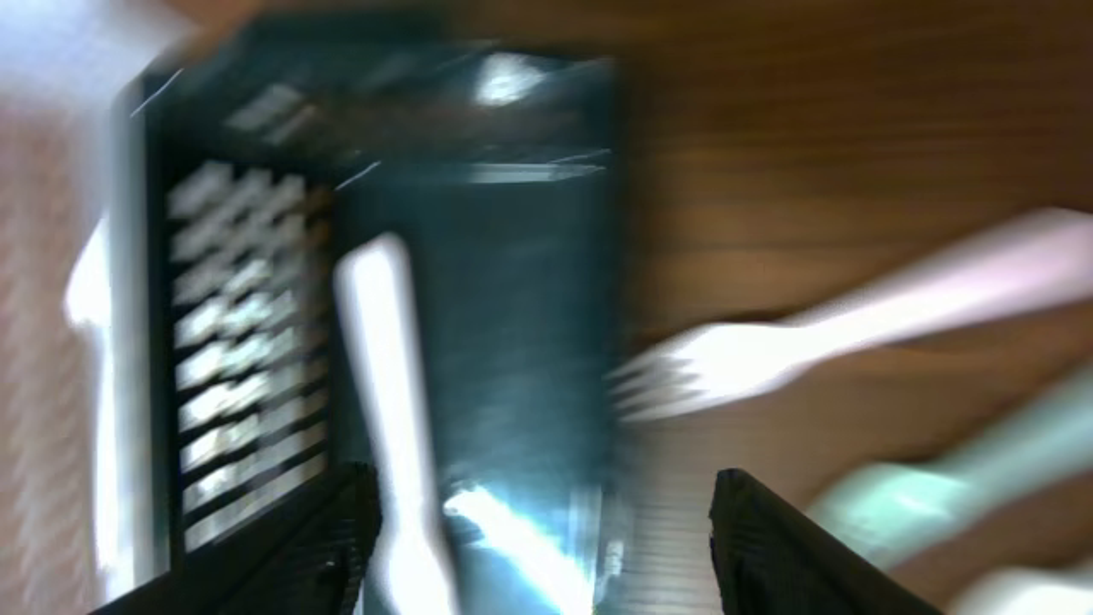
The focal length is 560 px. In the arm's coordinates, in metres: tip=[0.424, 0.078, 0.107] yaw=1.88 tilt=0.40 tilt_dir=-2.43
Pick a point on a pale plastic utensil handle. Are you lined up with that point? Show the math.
Pale plastic utensil handle: pixel (1015, 272)
Where the gripper would land: (592, 380)
Gap right in the image ~ 0.139 m
Gap up in the image ~ 0.042 m
Image right, in the arm's axes = (cos(yaw), sin(yaw)) = (cos(1.88), sin(1.88)) = (-0.304, 0.953)
Image up, in the arm's axes = (-sin(yaw), cos(yaw)) = (-0.953, -0.304)
Move = gap right * image right + gap up * image up = 0.139 * (-0.304, 0.953) + 0.042 * (-0.953, -0.304) = (-0.082, 0.120) m
Target = tip + move = (0.424, 0.078) + (-0.082, 0.120) = (0.342, 0.198) m
Distance to move = sqrt((-0.082)**2 + 0.120**2) = 0.145 m
Lined up (within 0.02 m)? 0.145 >= 0.02, so no
